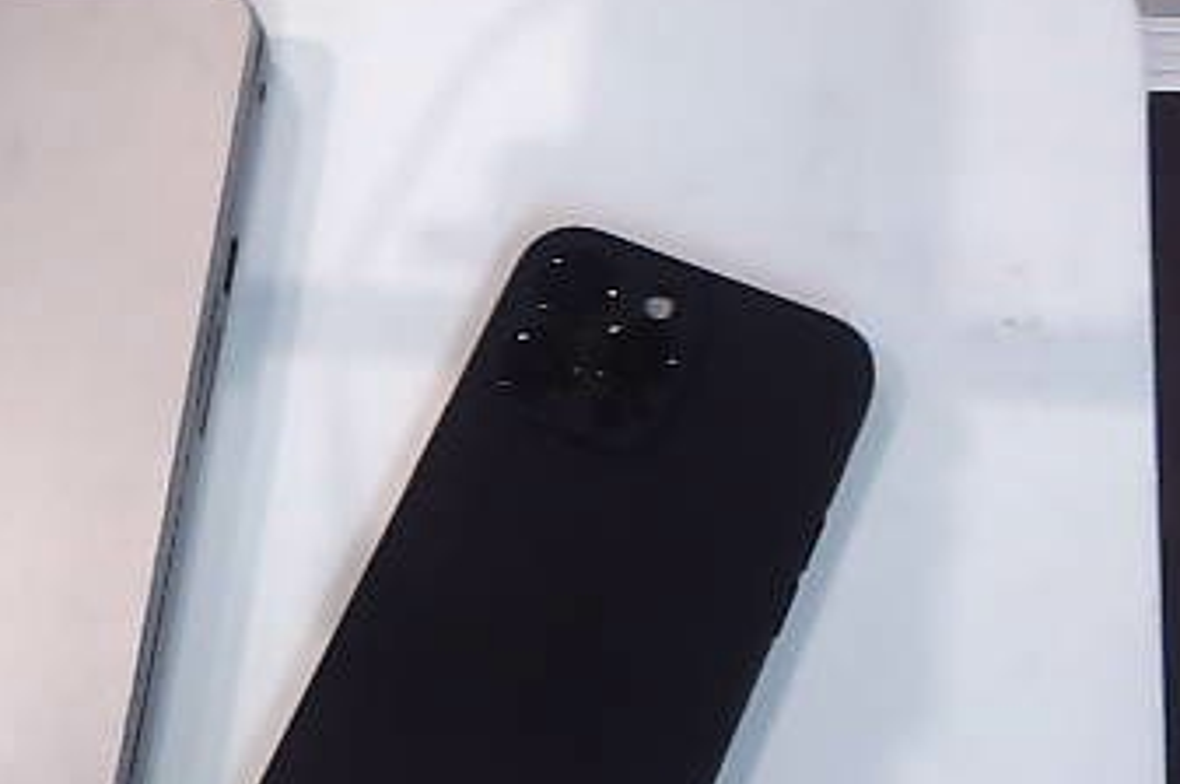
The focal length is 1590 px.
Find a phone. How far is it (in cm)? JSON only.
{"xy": [509, 736], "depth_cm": 31.1}
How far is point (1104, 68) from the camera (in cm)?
34.9
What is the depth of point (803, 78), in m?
0.361
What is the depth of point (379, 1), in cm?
38.9
